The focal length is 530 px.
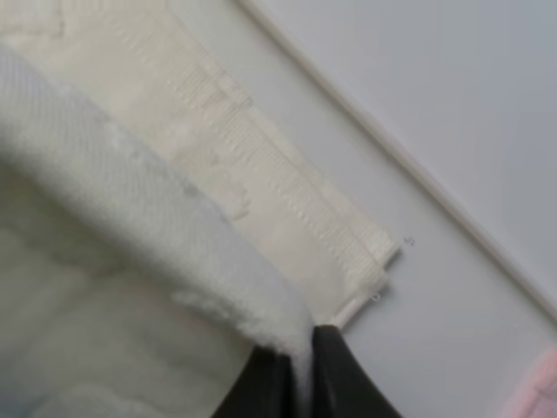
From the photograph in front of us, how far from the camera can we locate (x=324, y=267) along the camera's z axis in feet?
0.644

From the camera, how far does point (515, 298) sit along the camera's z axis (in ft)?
0.742

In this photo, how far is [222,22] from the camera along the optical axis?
200mm

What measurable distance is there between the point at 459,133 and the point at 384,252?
64 mm

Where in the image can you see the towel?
(130, 200)

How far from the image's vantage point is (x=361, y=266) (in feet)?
0.659

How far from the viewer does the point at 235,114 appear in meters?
0.195

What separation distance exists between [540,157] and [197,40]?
156 mm

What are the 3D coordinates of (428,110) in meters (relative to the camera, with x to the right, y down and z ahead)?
(0.062, -0.042, 0.223)

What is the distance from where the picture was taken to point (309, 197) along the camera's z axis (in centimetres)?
19.8

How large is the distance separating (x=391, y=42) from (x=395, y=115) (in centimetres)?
3.0

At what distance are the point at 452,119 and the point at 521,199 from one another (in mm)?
47

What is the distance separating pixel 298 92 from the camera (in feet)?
0.679

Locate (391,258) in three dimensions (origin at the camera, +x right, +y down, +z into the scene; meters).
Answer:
(0.044, 0.019, 0.210)

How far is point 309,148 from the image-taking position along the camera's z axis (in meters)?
0.205
